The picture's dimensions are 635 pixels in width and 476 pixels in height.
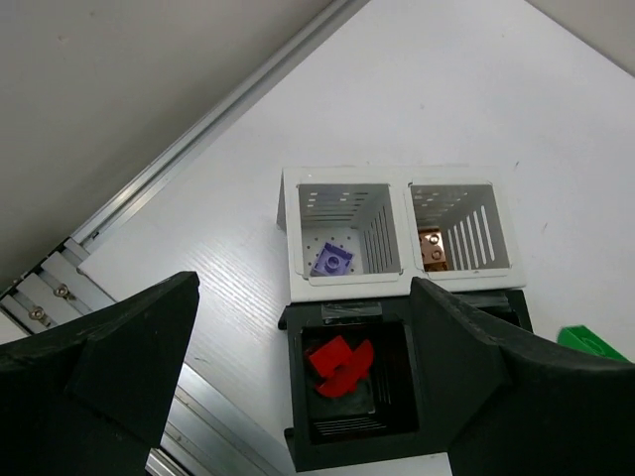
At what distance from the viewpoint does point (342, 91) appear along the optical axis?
0.493 m

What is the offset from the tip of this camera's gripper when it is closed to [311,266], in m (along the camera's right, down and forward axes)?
(-0.001, 0.008, 0.244)

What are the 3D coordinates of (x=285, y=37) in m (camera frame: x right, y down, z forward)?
(-0.045, -0.283, 0.536)

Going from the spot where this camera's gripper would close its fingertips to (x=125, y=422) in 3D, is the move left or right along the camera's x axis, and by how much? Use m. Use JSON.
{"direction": "left", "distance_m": 0.041}

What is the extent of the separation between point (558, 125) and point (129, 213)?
1.840ft

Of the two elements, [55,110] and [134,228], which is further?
[134,228]

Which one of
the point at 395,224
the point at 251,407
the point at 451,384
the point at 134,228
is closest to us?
the point at 451,384

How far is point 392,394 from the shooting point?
31.4 centimetres

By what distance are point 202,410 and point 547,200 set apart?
469mm

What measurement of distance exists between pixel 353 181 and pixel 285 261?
0.142 m

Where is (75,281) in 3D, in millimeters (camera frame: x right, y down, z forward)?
(-248, 41, 397)

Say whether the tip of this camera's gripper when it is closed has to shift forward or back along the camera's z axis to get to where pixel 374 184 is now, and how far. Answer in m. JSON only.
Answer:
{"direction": "forward", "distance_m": 0.165}

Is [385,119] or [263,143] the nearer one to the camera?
[263,143]

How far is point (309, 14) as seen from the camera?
21.63 inches

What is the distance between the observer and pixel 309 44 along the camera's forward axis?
0.524 metres

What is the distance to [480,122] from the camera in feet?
1.674

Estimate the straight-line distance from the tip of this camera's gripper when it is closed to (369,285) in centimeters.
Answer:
14.6

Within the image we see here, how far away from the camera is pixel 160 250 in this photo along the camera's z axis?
0.401 meters

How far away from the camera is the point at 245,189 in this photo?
0.434 m

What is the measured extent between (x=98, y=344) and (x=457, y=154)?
1.583 ft

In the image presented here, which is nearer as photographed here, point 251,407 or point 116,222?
point 251,407

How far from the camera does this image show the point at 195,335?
1.254ft

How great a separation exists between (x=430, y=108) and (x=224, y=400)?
0.423 meters

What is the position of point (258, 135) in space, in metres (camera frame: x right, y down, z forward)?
(-0.069, -0.125, 0.456)

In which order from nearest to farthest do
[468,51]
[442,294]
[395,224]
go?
[442,294], [395,224], [468,51]

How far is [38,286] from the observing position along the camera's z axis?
393 mm
